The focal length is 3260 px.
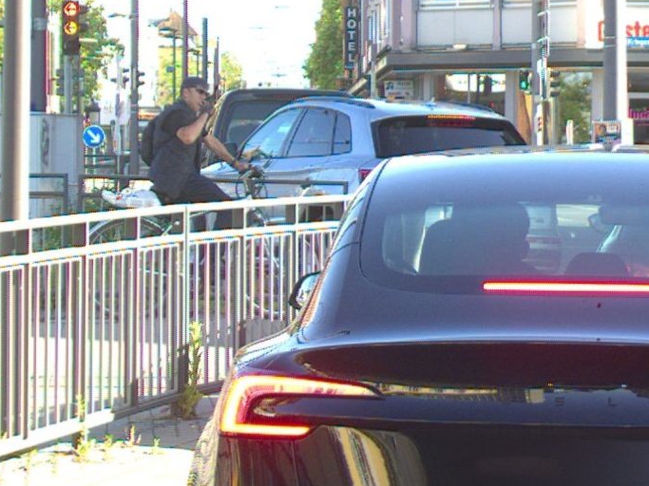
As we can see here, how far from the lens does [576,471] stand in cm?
685

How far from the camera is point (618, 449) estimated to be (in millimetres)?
6841

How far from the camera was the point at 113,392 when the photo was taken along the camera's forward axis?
519 inches

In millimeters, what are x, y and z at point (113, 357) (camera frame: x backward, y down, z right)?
(-13182, 457, -849)

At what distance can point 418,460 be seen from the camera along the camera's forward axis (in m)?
6.90

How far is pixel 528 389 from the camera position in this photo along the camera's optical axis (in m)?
6.97

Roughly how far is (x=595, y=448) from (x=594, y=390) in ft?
0.41

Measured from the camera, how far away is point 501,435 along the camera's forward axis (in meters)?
6.85

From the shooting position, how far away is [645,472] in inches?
269

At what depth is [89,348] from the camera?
13.0 m

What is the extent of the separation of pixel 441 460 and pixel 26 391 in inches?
224

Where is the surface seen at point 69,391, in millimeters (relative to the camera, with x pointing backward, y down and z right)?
(-12708, 572, -988)

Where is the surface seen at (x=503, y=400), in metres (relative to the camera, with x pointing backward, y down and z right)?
(-6.86, 0.33, 0.38)

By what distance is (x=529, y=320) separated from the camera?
22.6 feet
